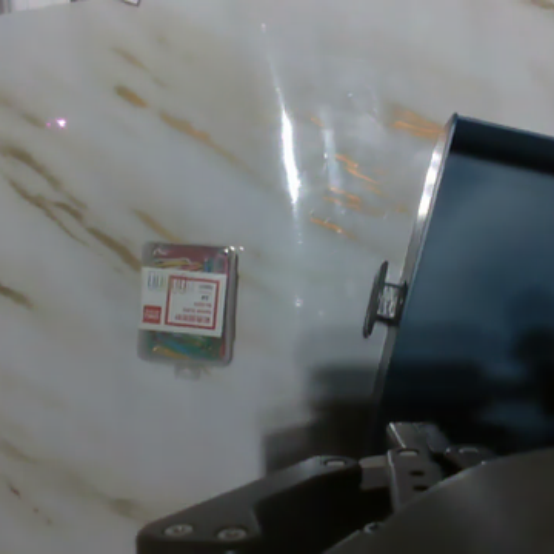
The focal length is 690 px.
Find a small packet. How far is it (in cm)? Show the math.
Location: (186, 270)
Opposite edges: (185, 367), (190, 245)
Apparent size = √((190 − 185)² + (367 − 245)²) = 122 px
Real size ≈ 7.1 cm
Depth = focal length × real size ÷ apparent size = 690 × 7.1 ÷ 122 = 40.2 cm
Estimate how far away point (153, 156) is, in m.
0.41
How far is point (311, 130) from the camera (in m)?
0.41
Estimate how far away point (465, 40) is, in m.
0.40
